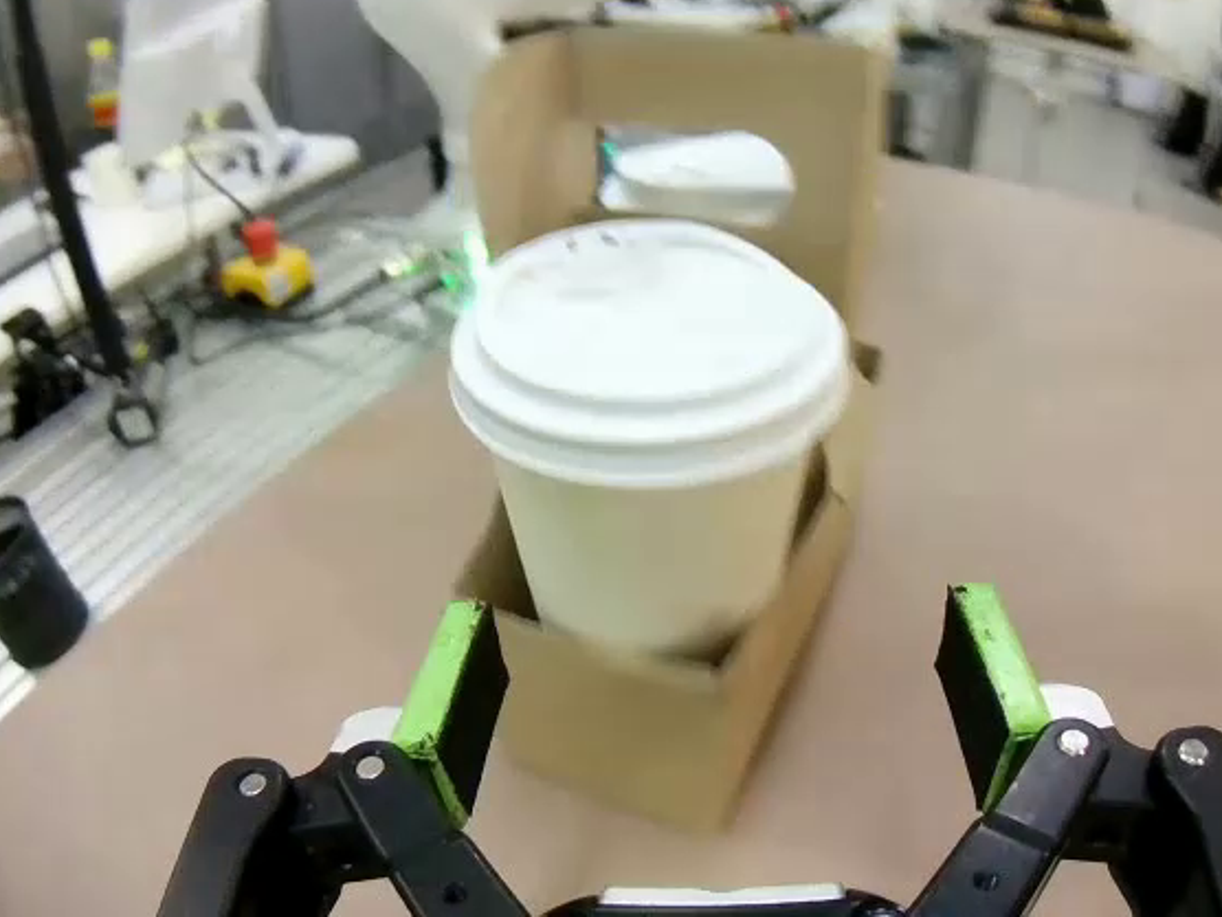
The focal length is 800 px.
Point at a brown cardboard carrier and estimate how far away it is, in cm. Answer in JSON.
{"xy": [653, 735], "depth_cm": 21.4}
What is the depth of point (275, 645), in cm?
30.2
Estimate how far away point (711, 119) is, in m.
0.200
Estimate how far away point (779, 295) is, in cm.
17.3
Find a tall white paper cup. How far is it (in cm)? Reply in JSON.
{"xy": [653, 377], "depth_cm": 15.0}
